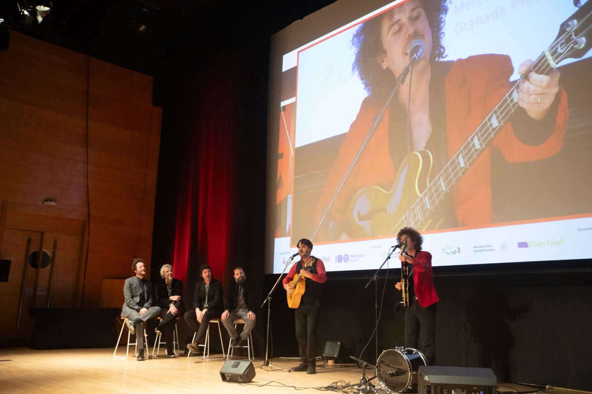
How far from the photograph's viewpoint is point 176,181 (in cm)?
909

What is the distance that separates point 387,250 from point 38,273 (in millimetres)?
5918

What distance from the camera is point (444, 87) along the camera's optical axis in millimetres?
5141

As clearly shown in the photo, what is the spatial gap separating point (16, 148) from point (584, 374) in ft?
26.7

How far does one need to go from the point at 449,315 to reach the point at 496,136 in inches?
73.6

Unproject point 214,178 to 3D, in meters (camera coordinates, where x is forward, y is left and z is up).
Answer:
(8.12, 1.31, 0.30)

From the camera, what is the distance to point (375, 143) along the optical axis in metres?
5.75

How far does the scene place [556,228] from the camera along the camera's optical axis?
4.18 meters

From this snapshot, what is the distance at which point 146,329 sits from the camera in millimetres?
7828

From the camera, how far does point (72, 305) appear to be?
27.7ft

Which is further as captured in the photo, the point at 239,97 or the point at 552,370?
the point at 239,97

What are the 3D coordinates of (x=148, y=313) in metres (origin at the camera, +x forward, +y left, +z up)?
(6.34, 1.85, -1.46)

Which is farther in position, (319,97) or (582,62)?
(319,97)

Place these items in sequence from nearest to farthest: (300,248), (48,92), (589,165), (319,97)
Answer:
(589,165) → (300,248) → (319,97) → (48,92)

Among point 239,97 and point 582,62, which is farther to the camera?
point 239,97

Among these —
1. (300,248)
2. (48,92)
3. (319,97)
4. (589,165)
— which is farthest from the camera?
(48,92)

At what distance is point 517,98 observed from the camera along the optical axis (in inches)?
177

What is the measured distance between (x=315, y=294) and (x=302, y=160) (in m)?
2.06

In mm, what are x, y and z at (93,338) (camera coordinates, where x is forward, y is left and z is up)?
(7523, 2996, -2103)

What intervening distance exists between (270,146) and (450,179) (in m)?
3.11

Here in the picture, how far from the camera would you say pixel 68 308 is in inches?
299

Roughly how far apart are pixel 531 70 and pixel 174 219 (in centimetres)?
631

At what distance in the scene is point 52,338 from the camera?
719 centimetres
